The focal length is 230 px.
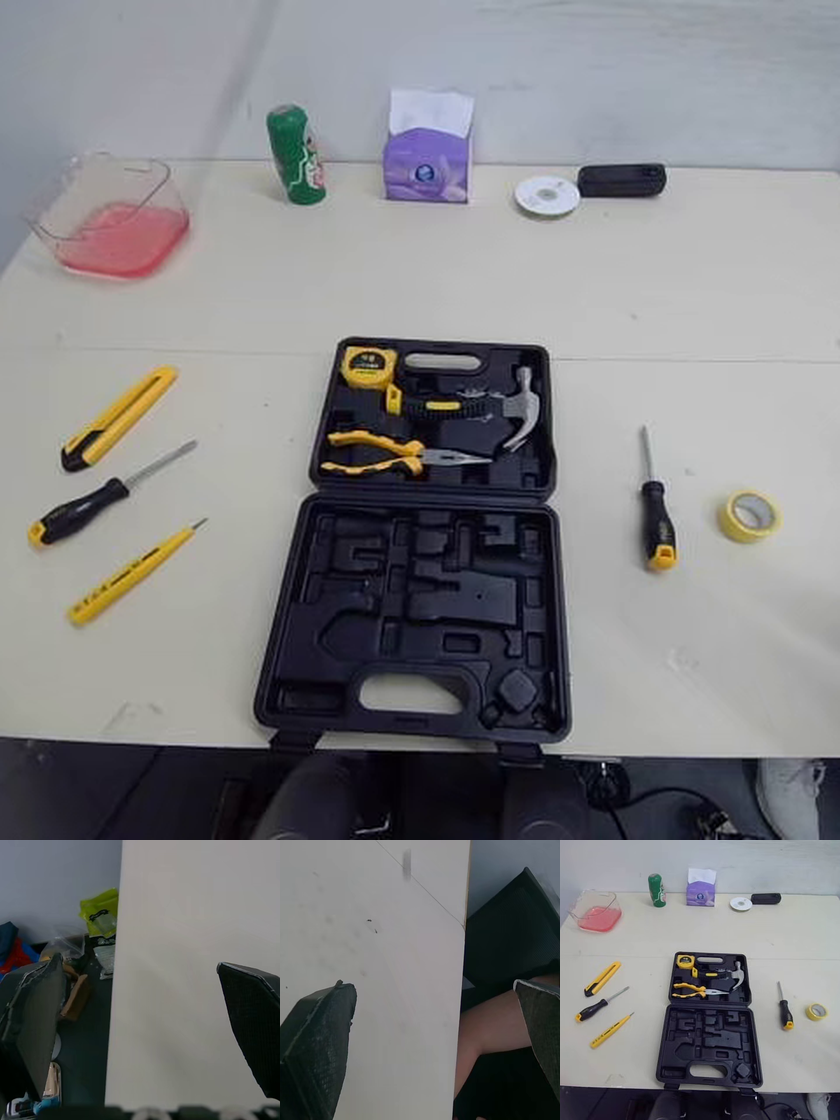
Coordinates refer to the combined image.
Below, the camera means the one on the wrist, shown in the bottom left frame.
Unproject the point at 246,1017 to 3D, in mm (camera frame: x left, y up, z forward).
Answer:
(-36, -13, 81)

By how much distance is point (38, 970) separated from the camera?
7.6cm

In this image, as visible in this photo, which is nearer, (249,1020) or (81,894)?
(249,1020)

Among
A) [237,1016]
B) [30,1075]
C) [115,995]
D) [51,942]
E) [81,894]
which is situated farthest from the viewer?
[51,942]

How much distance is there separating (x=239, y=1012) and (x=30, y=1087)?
0.073 metres

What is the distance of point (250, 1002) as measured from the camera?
3.08 inches

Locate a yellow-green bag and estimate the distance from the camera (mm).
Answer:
(98, 911), 838 mm

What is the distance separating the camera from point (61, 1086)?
817 millimetres

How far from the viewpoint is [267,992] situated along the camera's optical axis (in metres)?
0.070

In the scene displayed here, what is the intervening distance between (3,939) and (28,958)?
0.122 m

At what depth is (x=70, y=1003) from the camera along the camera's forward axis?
892mm

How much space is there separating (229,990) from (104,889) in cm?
80.4

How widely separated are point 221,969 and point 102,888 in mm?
790

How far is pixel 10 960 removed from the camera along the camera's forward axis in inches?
36.42

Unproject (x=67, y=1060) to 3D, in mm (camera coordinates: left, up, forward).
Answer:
(275, -303, 852)

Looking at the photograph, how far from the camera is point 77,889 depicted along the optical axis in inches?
31.71

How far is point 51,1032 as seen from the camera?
79 mm

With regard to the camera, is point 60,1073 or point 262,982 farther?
point 60,1073
